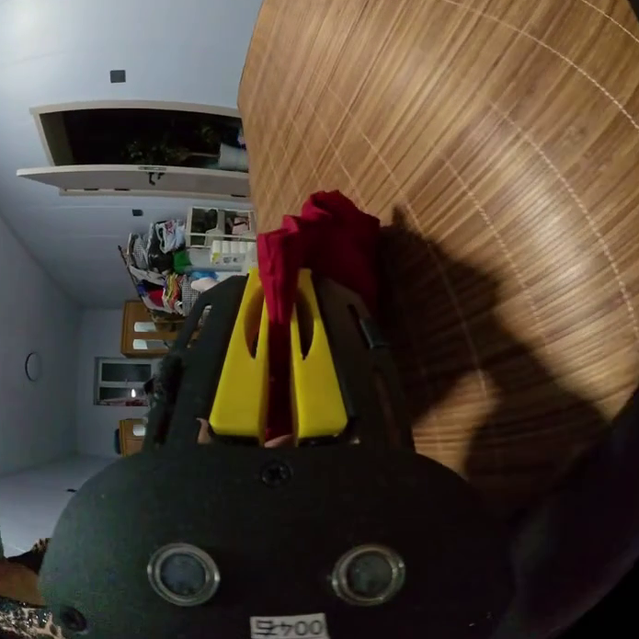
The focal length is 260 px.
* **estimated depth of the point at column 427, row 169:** 0.206 m
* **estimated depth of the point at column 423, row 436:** 0.241 m
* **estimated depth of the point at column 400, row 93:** 0.205 m
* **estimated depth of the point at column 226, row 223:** 2.564 m
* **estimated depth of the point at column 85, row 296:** 3.646 m
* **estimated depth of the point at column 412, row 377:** 0.256 m
